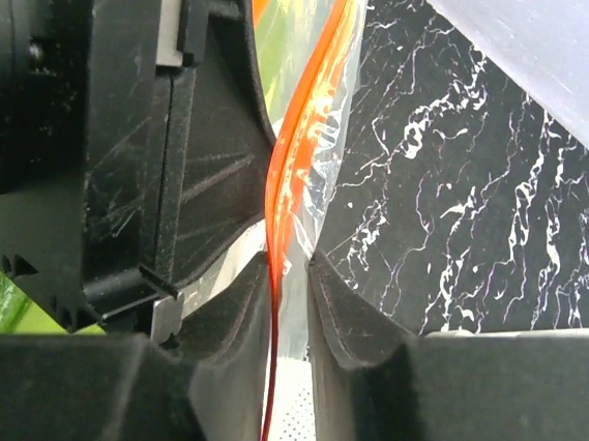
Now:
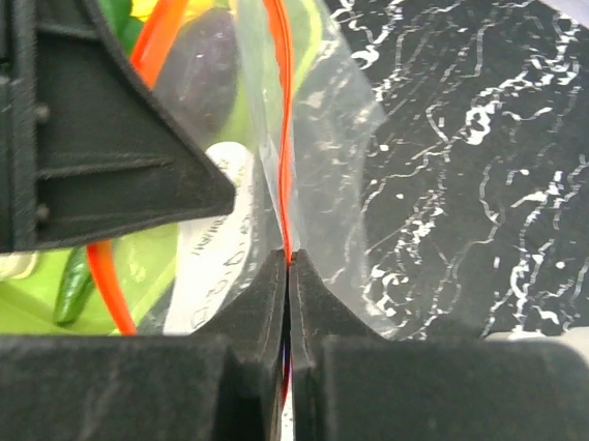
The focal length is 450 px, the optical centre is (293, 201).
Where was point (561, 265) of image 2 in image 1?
[475, 269]
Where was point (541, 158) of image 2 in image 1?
[461, 174]
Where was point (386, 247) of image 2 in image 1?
[339, 255]
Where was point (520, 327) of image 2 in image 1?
[447, 325]
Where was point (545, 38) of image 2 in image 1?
[462, 66]
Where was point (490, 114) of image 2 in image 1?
[422, 131]
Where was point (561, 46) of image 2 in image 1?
[474, 74]
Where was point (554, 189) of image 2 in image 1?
[470, 203]
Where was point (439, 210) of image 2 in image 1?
[383, 219]
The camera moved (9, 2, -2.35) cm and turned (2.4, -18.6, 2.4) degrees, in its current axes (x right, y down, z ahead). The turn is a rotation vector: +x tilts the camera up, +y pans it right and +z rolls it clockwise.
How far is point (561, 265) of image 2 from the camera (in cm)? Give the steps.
Same point in image 1: (475, 269)
Lens distortion: small
Without the rotation = (475, 269) rotated by (-2.4, 18.6, -2.4) degrees = (686, 293)
Disparity in x = 686 - 561 = 125 px
Pixels from centre = 686 - 293 = 393 px
Depth = (focal length * move right - pixels from centre * move ahead) / disparity = (450 * 9 - 393 * (-2.35)) / 125 = (4050 - (-923.55)) / 125 = 4973.55 / 125 = 39.8 cm
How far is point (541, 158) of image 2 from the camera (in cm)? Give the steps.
Same point in image 1: (461, 174)
Lens distortion: small
Without the rotation = (461, 174) rotated by (-2.4, 18.6, -2.4) degrees = (656, 178)
Disparity in x = 656 - 541 = 115 px
Pixels from centre = 656 - 293 = 363 px
Depth = (focal length * move right - pixels from centre * move ahead) / disparity = (450 * 9 - 363 * (-2.35)) / 115 = (4050 - (-853.05)) / 115 = 4903.05 / 115 = 42.6 cm
